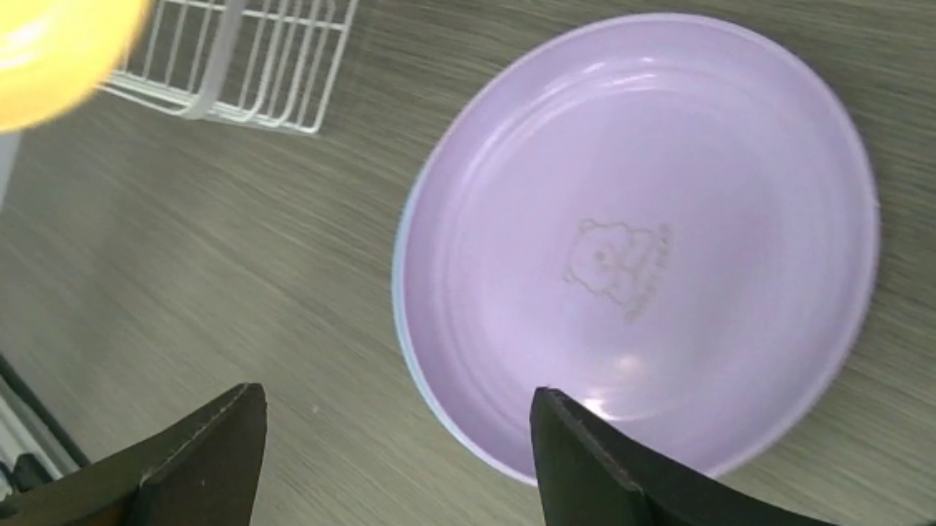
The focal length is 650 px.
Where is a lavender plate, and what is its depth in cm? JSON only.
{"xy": [639, 233], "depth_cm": 27.9}
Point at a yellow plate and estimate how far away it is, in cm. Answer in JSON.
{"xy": [4, 20], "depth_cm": 23.1}
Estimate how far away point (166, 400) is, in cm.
49.3
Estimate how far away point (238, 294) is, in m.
0.452
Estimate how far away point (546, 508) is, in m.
0.135
